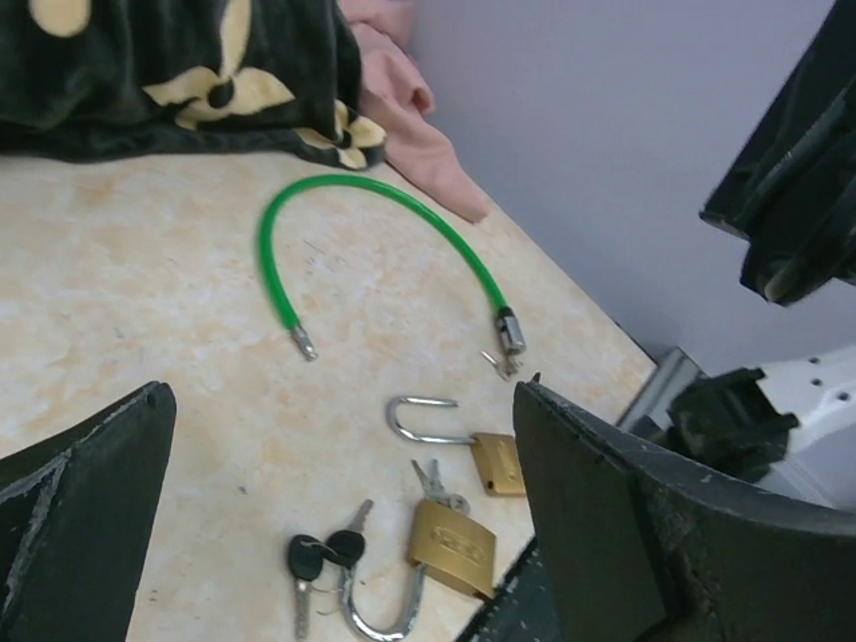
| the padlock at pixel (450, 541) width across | 6.6 cm |
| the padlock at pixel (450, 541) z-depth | 42.0 cm |
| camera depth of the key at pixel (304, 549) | 37.3 cm |
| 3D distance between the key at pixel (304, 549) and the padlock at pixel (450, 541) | 11.4 cm |
